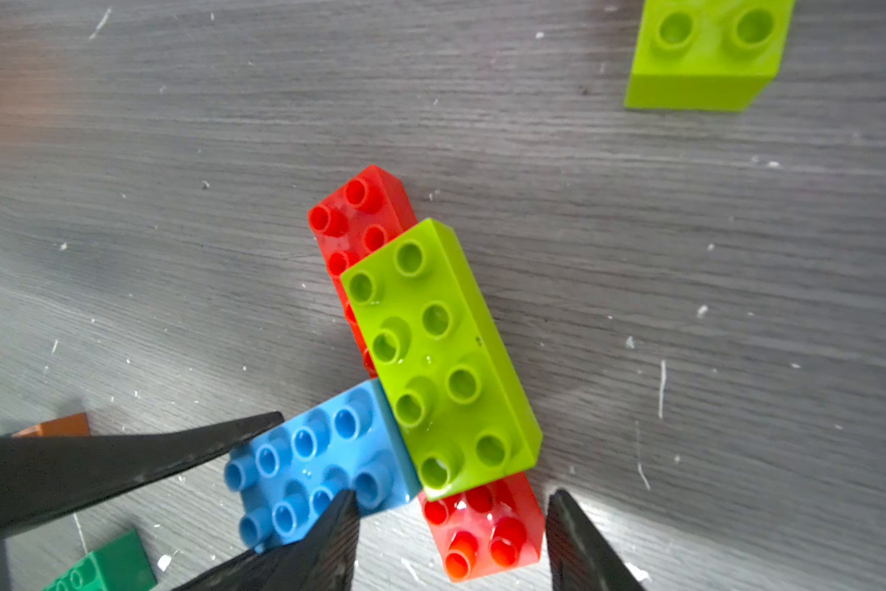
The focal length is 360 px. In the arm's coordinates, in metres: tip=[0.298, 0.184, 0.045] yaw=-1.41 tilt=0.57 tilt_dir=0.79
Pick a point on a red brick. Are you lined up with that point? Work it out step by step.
Red brick: at (483, 533)
Spot straight below the gripper: (473, 487)
Offset right in the picture ~ 0.003 m
Offset up in the picture ~ -0.013 m
Picture right, in the arm's axes = (cos(yaw), sin(yaw)) = (cos(-1.41), sin(-1.41)) = (0.160, -0.987)
Picture up, in the arm's axes = (-sin(yaw), cos(yaw)) = (0.987, 0.160)
Move = offset right * picture right + offset up * picture up = 0.003 * (0.160, -0.987) + (-0.013) * (0.987, 0.160) = (-0.012, -0.005) m
New position = tip + move = (0.298, 0.184) + (-0.012, -0.005) = (0.286, 0.179) m
Length of the move = sqrt((-0.012)**2 + (-0.005)**2) = 0.013 m
Lined up (within 0.02 m)? 0.013 < 0.02, so yes
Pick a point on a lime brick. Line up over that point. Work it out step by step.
Lime brick: at (707, 40)
Spot straight below the gripper: (473, 487)
Offset right in the picture ~ 0.058 m
Offset up in the picture ~ 0.111 m
Picture right, in the arm's axes = (cos(yaw), sin(yaw)) = (cos(-1.41), sin(-1.41)) = (0.160, -0.987)
Picture up, in the arm's axes = (-sin(yaw), cos(yaw)) = (0.987, 0.160)
Move = offset right * picture right + offset up * picture up = 0.058 * (0.160, -0.987) + 0.111 * (0.987, 0.160) = (0.119, -0.039) m
New position = tip + move = (0.298, 0.184) + (0.119, -0.039) = (0.417, 0.145) m
Length of the move = sqrt(0.119**2 + (-0.039)**2) = 0.125 m
Lined up before the move (within 0.02 m)? 0.125 >= 0.02, so no
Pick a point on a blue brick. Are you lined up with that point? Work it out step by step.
Blue brick: at (305, 466)
Spot straight below the gripper: (473, 487)
Offset right in the picture ~ -0.047 m
Offset up in the picture ~ 0.006 m
Picture right, in the arm's axes = (cos(yaw), sin(yaw)) = (cos(-1.41), sin(-1.41)) = (0.160, -0.987)
Picture up, in the arm's axes = (-sin(yaw), cos(yaw)) = (0.987, 0.160)
Move = offset right * picture right + offset up * picture up = -0.047 * (0.160, -0.987) + 0.006 * (0.987, 0.160) = (-0.002, 0.047) m
New position = tip + move = (0.298, 0.184) + (-0.002, 0.047) = (0.296, 0.231) m
Length of the move = sqrt((-0.002)**2 + 0.047**2) = 0.047 m
Lined up (within 0.02 m)? 0.047 >= 0.02, so no
